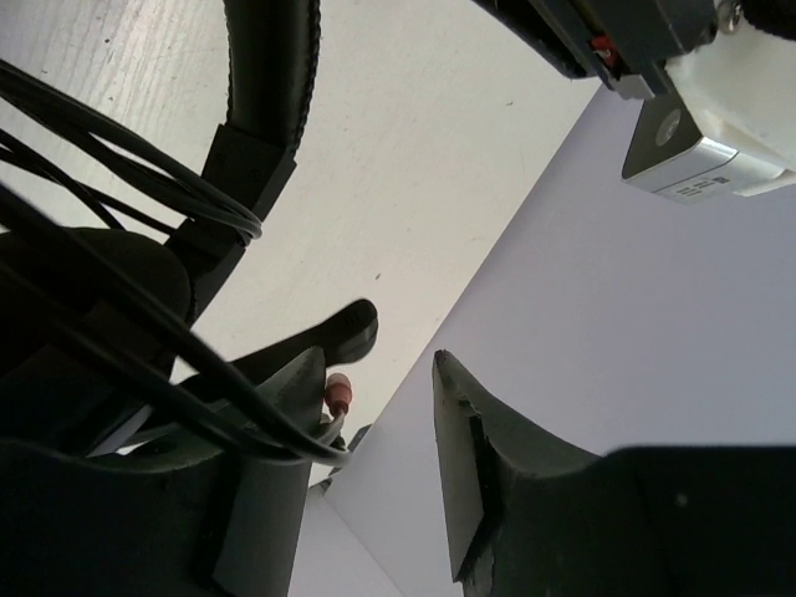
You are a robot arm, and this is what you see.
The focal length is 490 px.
Query: Relative to my fingertips, how far to the side is the padded ear cup near (56,401)? [millimetres]
Result: left: 65 millimeters
